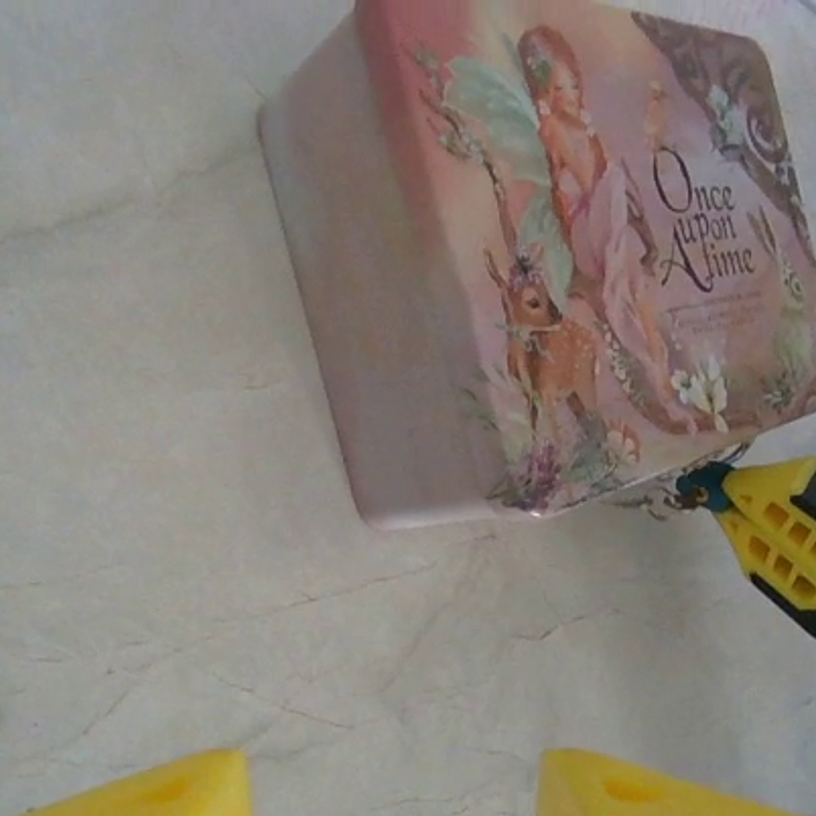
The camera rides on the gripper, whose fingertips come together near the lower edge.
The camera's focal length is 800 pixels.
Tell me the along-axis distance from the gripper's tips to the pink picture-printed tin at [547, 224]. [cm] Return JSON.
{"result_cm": 20.9}

